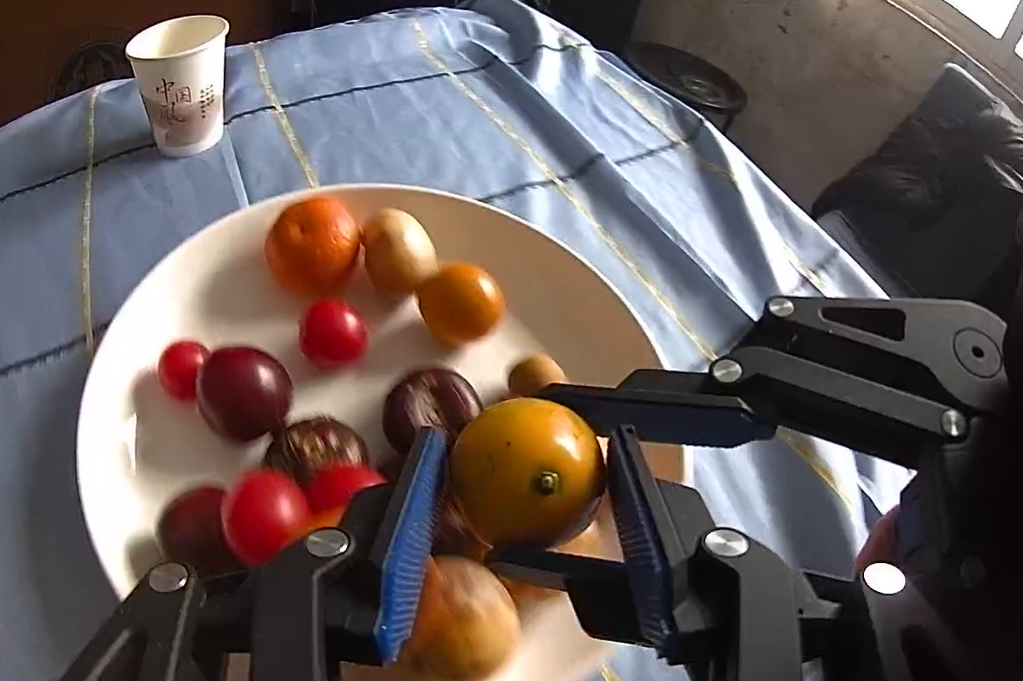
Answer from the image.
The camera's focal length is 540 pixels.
* **the yellow-orange fruit at <528, 470> physical width (millimeters):** 34
* **deeper object, the white plate at <122, 435> vs the yellow-orange fruit at <528, 470>:** white plate
* **estimated 3D distance, the white paper cup at <179, 85> to the yellow-orange fruit at <528, 470> (millimeters):** 324
